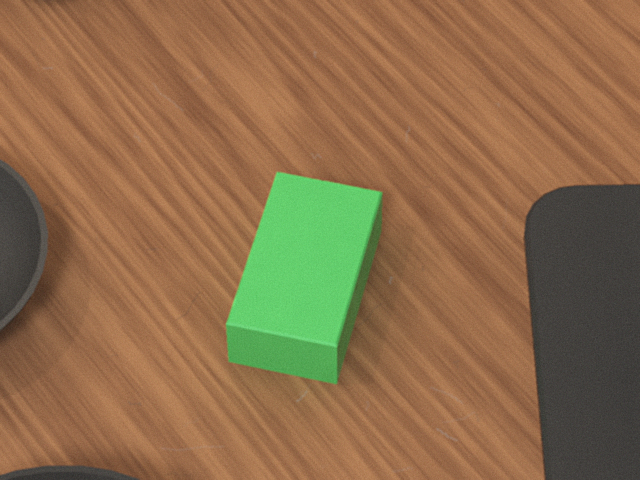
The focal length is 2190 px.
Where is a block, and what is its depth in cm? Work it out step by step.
Location: (305, 278)
Edges: (276, 371), (331, 182)
Size in pixels = √((331 − 276)² + (371 − 182)²) = 197 px
Actual size ≈ 9.0 cm
Distance from the camera = focal length × actual size / size in pixels = 2190 × 9.0 / 197 = 100.1 cm
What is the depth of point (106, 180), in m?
1.01
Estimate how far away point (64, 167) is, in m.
1.02
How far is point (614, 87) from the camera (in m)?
1.05
